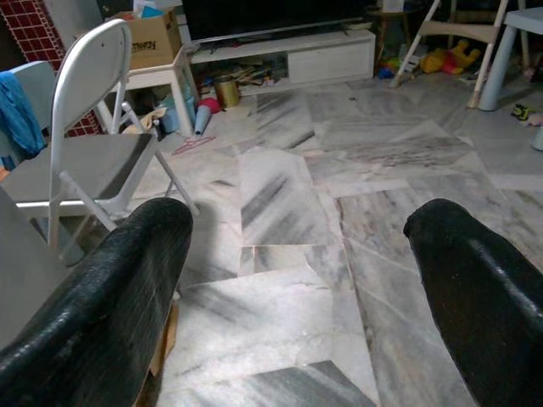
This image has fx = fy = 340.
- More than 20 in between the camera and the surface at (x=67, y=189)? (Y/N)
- Y
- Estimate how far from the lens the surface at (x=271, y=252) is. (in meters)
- I'd say 1.145 m.
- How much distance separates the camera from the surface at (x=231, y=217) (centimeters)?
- Roughly 131.4 cm from the viewpoint.
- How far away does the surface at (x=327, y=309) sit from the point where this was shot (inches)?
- Estimated at 37.4 in.
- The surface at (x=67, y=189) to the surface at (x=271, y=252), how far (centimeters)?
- About 62.7 cm, straight-line.
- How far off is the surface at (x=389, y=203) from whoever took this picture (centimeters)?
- About 126.0 cm from the camera.
